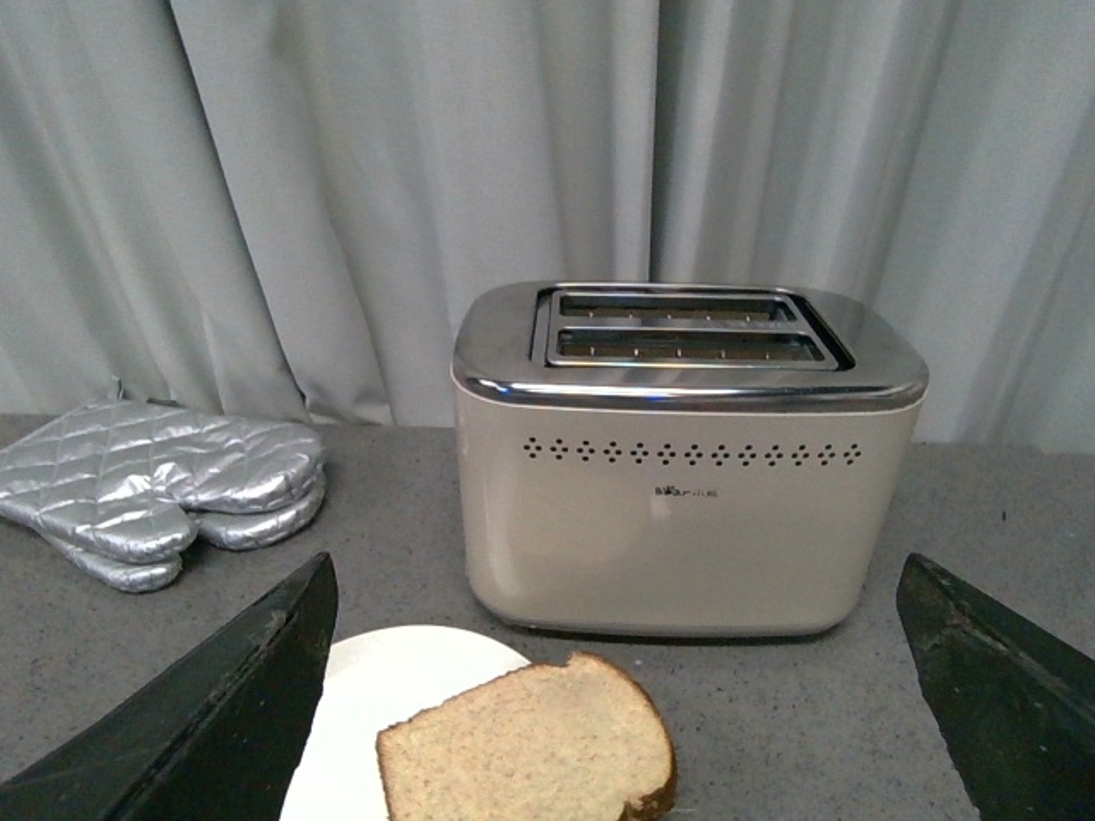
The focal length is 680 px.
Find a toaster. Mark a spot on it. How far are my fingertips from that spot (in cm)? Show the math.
Where the fingertips would meet: at (601, 571), depth ≈ 10.0 cm
Toaster: at (681, 452), depth ≈ 34.3 cm
Forward = object depth − fingertip depth = 34.3 − 10.0 = 24.3 cm
Right of the fingertips ≈ 5.9 cm
Down from the fingertips ≈ -0.6 cm
Total distance = √(forward² + right² + down²) = √(24.3² + 5.9² + (-0.6)²) = 25.0 cm
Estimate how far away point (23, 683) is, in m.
0.400
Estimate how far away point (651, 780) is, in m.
0.309
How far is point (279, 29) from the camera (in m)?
0.472
